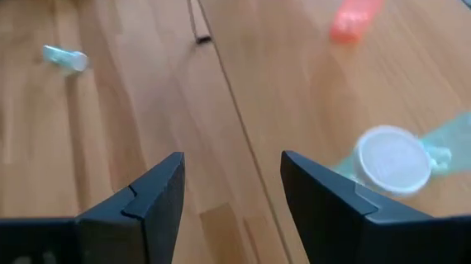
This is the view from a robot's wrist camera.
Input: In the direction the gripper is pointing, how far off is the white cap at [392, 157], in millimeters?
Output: About 25 millimeters.
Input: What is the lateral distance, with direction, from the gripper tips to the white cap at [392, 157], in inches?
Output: 3.3 inches right.
